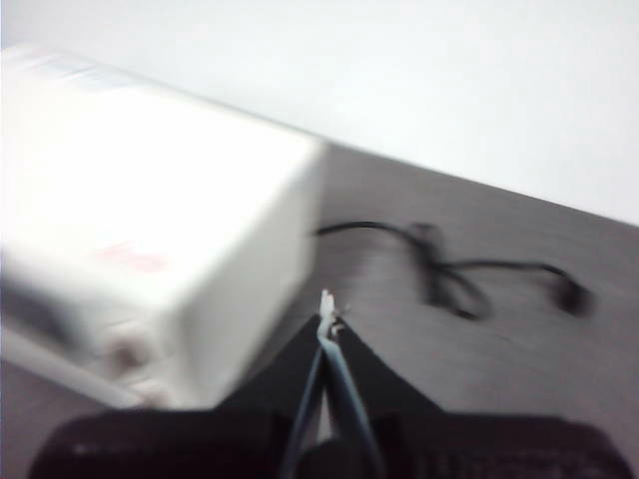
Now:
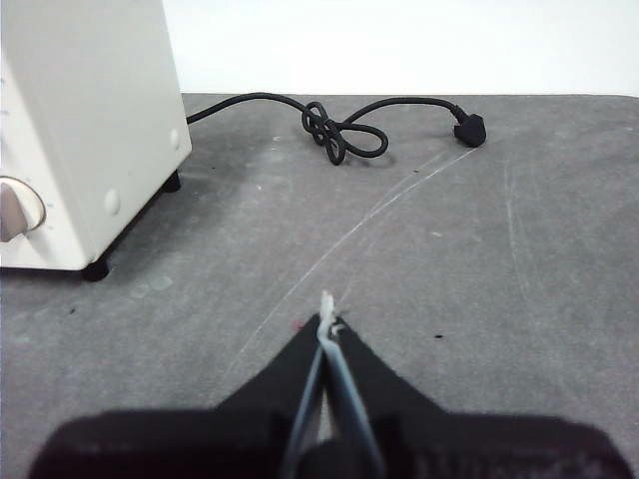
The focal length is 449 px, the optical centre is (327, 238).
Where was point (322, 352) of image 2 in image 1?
on the gripper
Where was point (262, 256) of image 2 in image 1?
hidden
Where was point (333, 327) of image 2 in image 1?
on the gripper
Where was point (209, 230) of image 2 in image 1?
hidden
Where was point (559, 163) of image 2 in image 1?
out of view
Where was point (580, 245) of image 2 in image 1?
out of view
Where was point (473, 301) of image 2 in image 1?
out of view
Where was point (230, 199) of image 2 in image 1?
hidden
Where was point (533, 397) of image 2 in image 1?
out of view
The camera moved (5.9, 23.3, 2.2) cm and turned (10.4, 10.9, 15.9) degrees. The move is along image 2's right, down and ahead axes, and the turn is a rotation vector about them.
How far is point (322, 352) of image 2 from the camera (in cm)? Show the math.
Same point in image 1: it moves with the camera, so can't triangulate
Depth ≈ 10.9 cm
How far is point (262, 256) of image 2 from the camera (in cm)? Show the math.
Same point in image 1: hidden, so can't triangulate
Depth ≈ 35.7 cm
